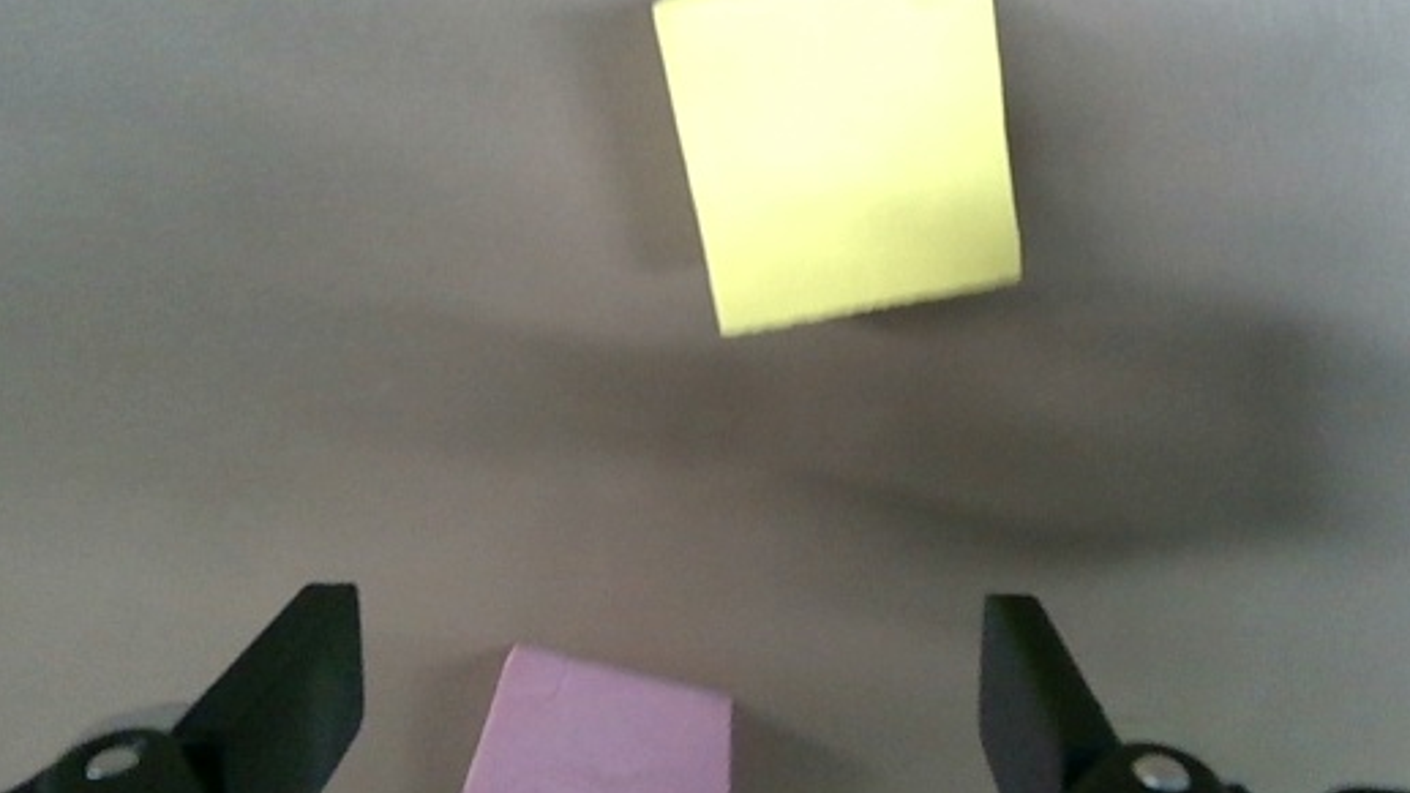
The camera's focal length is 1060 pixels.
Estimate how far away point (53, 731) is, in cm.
29.8
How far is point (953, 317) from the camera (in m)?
0.26
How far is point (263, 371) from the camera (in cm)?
26.6
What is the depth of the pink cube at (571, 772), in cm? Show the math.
True size ≈ 6.5 cm
Opposite edges: (471, 769), (730, 777)
Size in the image = sqrt((730 - 471)^2 + (777 - 769)^2) = 259 px
Depth = focal length * true size / size in the image = 1060 * 6.5 / 259 = 26.6 cm
